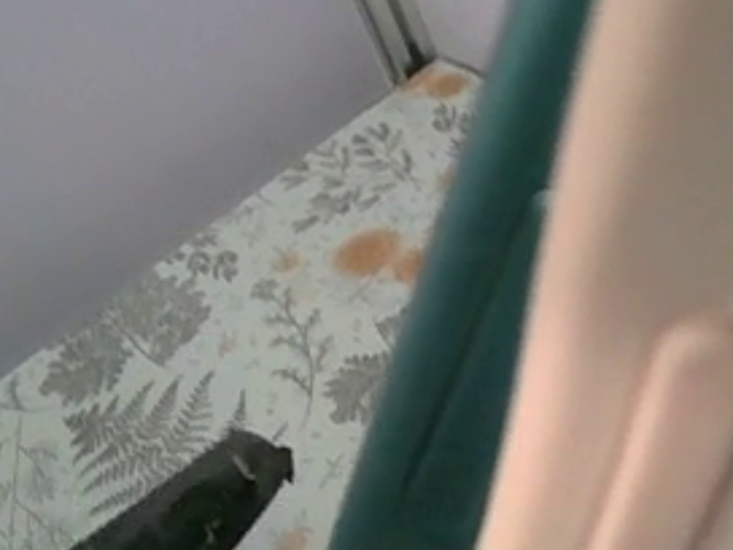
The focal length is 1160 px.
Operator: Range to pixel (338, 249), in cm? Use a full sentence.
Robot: The camera sees pixel (338, 249) at a depth of 70.2 centimeters.
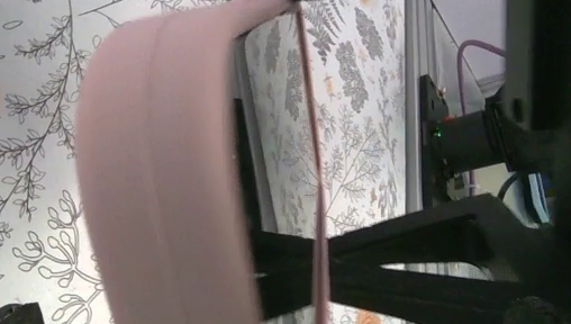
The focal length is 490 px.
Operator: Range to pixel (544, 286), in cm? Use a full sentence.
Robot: The camera sees pixel (544, 286) at a depth of 12.5 centimeters.
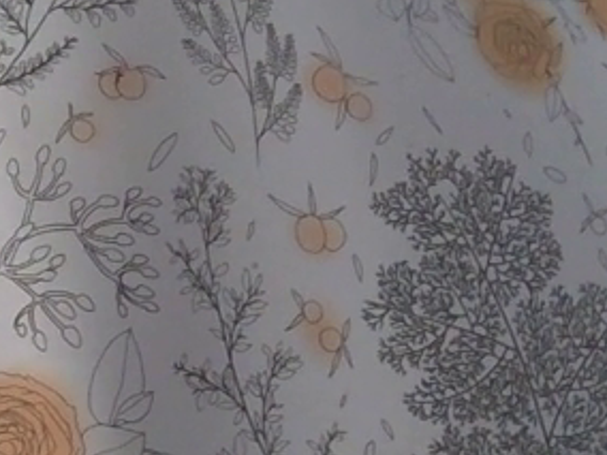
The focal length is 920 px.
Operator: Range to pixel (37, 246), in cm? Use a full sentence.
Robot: The camera sees pixel (37, 246) at a depth of 23.3 centimeters.
